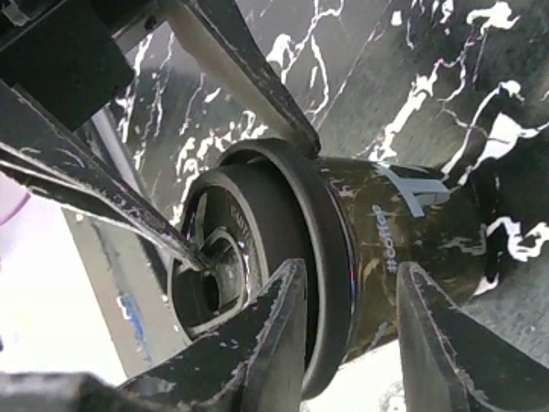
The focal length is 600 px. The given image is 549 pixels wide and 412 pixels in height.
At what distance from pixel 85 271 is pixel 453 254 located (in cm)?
48.5

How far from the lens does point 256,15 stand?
1.190 ft

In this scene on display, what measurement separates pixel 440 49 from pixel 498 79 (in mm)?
34

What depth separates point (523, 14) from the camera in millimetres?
217

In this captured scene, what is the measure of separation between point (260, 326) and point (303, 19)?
0.842ft

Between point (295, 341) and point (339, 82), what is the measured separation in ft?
0.69

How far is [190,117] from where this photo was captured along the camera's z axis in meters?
0.44

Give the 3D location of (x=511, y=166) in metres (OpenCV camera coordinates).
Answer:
(0.094, -0.016, 0.227)

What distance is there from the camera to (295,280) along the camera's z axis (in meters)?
0.13

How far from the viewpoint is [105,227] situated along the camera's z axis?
1.891 feet

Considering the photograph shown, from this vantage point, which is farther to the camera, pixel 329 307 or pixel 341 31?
pixel 341 31

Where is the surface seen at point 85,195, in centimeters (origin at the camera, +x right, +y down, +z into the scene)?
(-6.6, -0.4, 22.3)

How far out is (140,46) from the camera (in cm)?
49.9

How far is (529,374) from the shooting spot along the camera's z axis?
7.5cm

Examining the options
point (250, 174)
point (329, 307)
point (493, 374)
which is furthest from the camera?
point (250, 174)

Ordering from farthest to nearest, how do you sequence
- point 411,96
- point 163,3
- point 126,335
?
point 126,335
point 411,96
point 163,3

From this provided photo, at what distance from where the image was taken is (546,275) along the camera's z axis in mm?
218

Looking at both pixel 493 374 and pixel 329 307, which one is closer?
pixel 493 374

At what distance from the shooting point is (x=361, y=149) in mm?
297

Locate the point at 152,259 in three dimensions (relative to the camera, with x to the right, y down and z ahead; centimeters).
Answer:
(-9.8, 4.4, 50.9)

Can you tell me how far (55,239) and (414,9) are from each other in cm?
55.2

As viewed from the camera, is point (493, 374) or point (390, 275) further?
point (390, 275)
